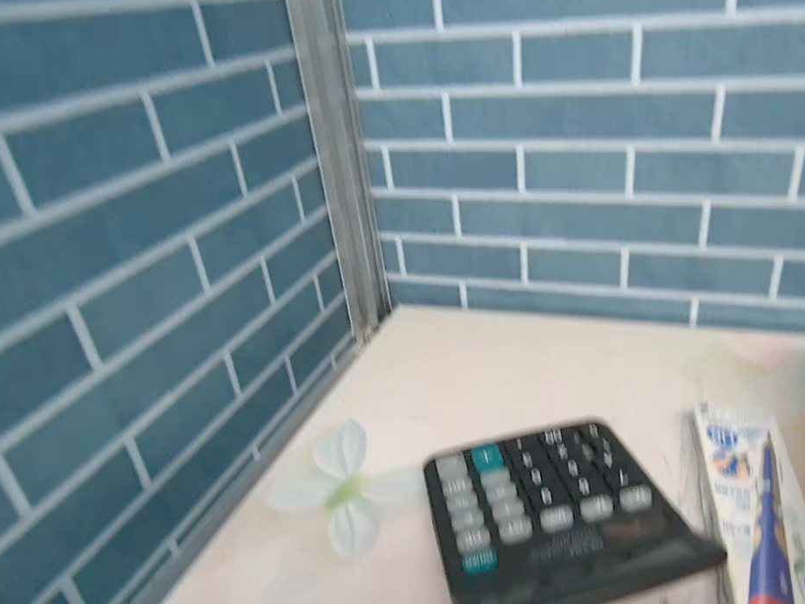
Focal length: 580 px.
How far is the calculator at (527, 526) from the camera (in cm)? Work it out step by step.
Physical span ≈ 11.5 cm
Opposite edges: (440, 548), (661, 493)
Span in pixels = √((661 - 440)² + (548 - 493)²) = 228 px
Distance from the camera = focal length × physical span / span in pixels = 580 × 11.5 / 228 = 29.3 cm
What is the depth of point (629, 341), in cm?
47.5
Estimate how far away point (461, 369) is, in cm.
45.9
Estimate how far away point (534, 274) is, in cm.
55.6
